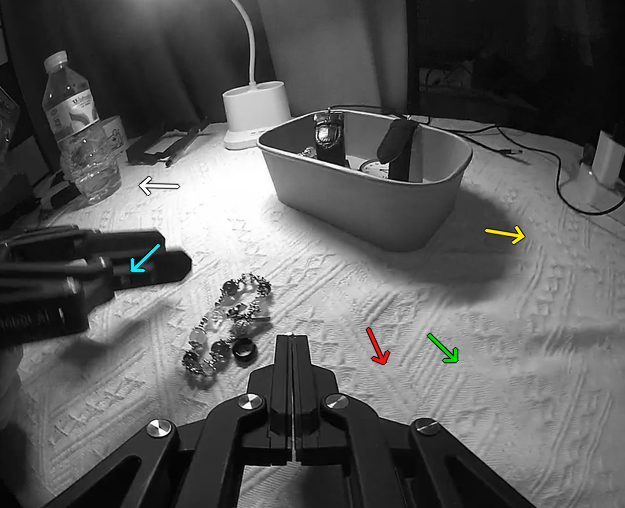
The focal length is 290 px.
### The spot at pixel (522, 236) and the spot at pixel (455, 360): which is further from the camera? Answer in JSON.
{"result": "spot at pixel (522, 236)"}

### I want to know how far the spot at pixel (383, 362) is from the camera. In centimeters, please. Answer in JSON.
{"result_cm": 13.4}

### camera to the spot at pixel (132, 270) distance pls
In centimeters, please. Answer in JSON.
{"result_cm": 11.1}

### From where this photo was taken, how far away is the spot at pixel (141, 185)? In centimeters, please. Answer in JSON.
{"result_cm": 32.3}

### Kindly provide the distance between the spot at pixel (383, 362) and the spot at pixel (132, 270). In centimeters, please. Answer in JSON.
{"result_cm": 12.7}

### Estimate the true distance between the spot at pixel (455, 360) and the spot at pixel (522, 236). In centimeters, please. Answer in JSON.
{"result_cm": 13.3}

